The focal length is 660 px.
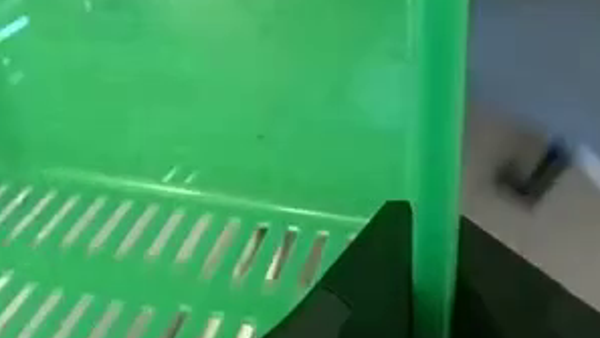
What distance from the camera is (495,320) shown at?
2.62 inches

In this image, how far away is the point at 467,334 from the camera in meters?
0.076

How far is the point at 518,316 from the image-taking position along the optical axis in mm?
67

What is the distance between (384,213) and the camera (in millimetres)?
100

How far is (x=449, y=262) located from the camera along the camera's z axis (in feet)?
0.245

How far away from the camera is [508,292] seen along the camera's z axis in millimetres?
72

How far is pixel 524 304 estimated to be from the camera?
0.069 metres

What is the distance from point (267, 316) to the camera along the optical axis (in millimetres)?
190
